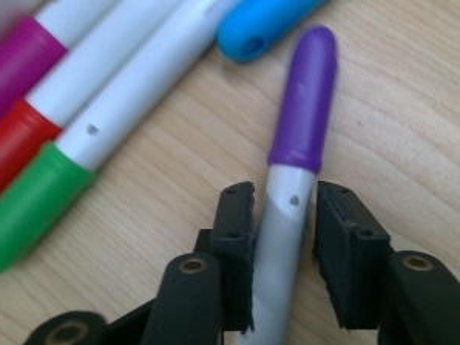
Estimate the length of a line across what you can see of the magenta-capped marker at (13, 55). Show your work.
Physical span: about 1.6 cm
Edge pixels: (0, 41), (37, 80)
Apparent span = sqrt((37 - 0)^2 + (80 - 41)^2) = 54 px
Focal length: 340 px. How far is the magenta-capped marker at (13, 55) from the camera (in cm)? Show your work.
Depth = focal length * physical span / apparent span = 340 * 1.6 / 54 = 10.1 cm
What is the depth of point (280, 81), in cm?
11.9
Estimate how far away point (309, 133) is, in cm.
10.5
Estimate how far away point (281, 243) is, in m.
0.093
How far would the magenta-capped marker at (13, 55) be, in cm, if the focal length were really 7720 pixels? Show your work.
Depth = focal length * physical span / apparent span = 7720 * 1.6 / 54 = 228.7 cm
